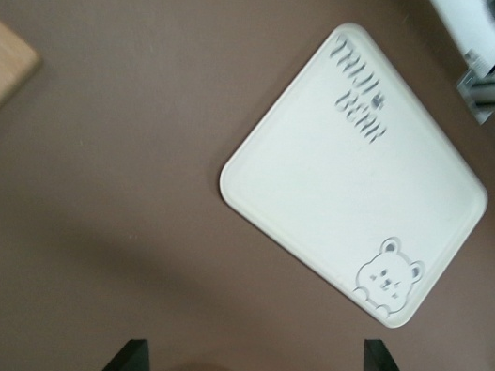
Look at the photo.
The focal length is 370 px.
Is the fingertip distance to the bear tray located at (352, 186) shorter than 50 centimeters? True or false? True
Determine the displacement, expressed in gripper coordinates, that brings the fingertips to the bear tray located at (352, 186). Right: 10.8 centimeters, then up: 6.3 centimeters, then forward: 33.6 centimeters
